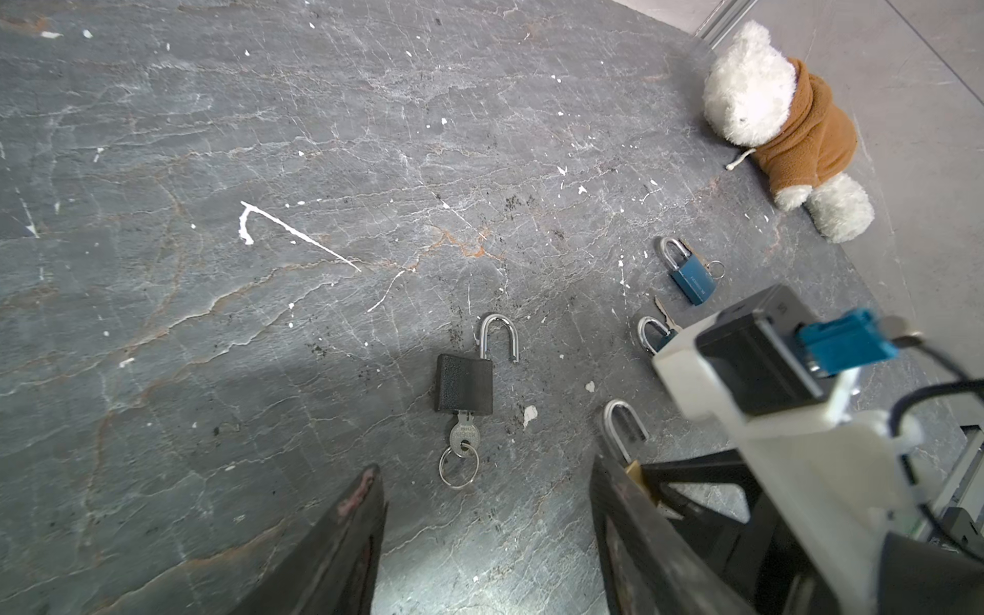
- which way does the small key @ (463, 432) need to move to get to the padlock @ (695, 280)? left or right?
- Right
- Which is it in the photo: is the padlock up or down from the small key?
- Up
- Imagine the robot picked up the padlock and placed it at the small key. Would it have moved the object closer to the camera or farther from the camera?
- Closer
